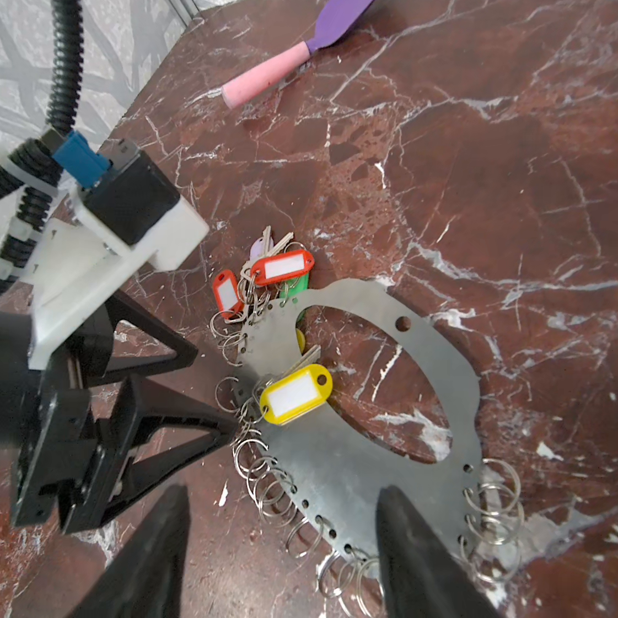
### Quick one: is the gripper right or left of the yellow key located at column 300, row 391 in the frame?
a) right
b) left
b

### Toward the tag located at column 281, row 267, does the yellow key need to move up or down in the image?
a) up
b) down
a

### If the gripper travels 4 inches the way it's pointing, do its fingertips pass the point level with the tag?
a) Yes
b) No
b

